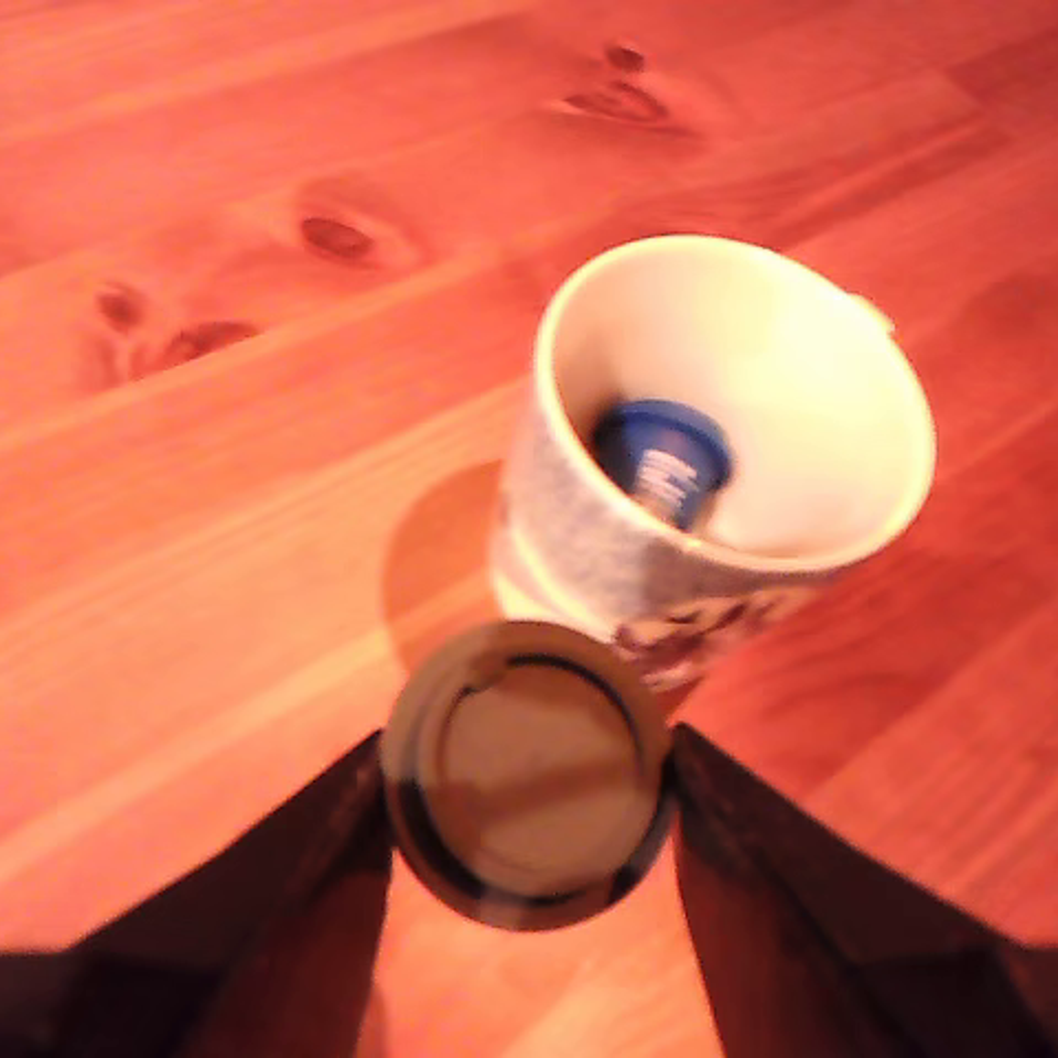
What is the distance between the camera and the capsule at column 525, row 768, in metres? 0.116 metres.
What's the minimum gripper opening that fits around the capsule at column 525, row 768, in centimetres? 3.3 centimetres.
